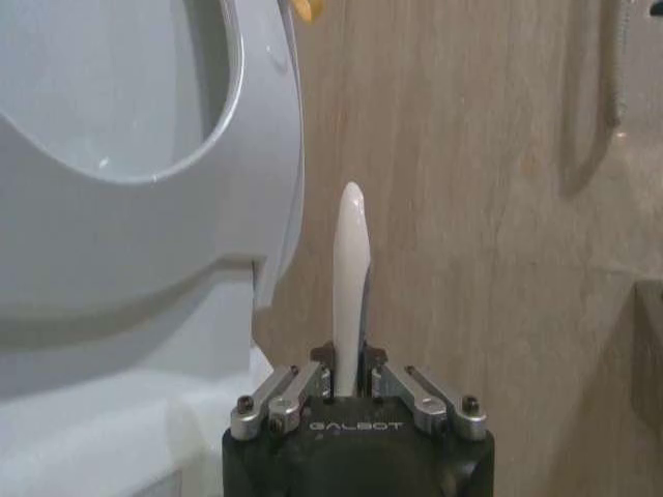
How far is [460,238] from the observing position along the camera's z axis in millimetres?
570

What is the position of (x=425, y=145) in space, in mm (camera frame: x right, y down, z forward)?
(160, -146, 602)

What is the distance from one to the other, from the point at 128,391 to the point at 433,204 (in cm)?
49.7

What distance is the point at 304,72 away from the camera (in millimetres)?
740

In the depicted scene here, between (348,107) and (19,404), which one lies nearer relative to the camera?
(19,404)

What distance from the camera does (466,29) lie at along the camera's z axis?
0.572 meters

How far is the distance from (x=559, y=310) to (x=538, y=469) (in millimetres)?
188

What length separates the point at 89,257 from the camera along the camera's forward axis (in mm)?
198

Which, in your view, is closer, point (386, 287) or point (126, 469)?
point (126, 469)

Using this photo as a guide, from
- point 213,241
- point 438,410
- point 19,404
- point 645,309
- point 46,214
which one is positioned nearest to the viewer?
point 438,410

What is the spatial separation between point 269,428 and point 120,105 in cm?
24.7

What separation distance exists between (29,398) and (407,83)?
60.7cm

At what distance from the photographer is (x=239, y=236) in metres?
0.302

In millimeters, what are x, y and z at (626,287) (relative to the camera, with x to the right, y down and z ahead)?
(404, 36, 463)

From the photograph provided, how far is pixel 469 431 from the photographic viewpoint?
0.120 meters

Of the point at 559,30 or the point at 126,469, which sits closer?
the point at 126,469

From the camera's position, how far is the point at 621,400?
46.5 centimetres

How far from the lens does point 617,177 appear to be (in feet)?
1.542

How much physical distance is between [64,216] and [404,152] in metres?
0.533

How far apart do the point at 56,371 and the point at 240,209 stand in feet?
0.500

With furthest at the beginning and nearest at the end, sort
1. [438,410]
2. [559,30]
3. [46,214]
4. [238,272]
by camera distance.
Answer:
[559,30]
[238,272]
[46,214]
[438,410]

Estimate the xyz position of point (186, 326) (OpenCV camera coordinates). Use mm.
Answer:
(-126, 47, 283)

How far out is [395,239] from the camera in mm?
625
